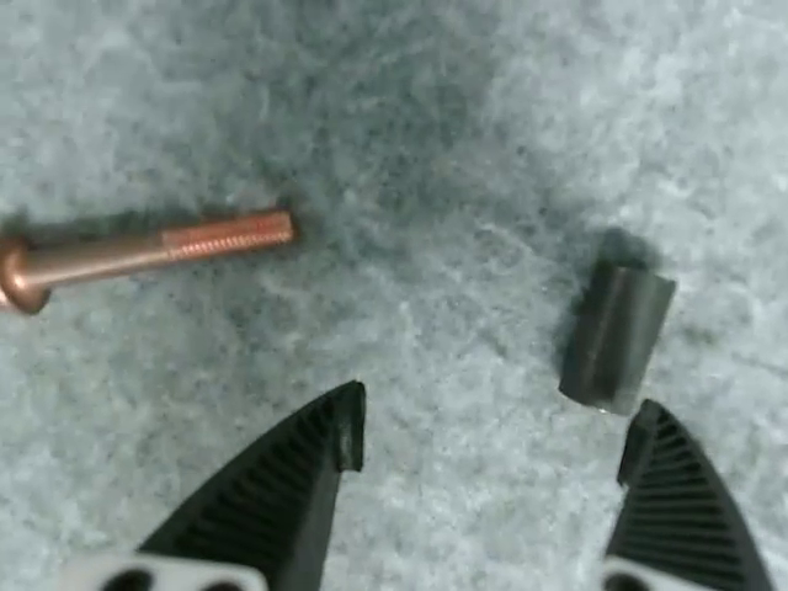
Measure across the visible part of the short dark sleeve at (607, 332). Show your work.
Physical span ~ 1.9 cm
Opposite edges: (575, 321), (653, 348)
Apparent span = sqrt((653 - 575)**2 + (348 - 321)**2) = 83 px
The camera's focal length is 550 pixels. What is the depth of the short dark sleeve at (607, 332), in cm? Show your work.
Distance from the camera = focal length * physical span / apparent span = 550 * 1.9 / 83 = 12.6 cm
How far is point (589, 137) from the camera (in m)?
0.136
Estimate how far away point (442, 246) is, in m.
0.140
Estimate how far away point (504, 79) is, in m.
0.135
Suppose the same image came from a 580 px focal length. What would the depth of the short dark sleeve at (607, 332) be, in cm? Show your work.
Distance from the camera = focal length * physical span / apparent span = 580 * 1.9 / 83 = 13.3 cm
